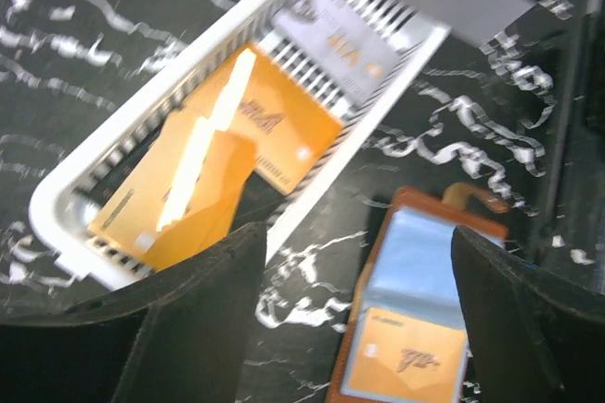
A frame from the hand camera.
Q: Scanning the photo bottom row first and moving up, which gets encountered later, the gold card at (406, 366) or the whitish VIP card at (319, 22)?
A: The whitish VIP card
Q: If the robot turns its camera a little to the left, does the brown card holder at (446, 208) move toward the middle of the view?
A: No
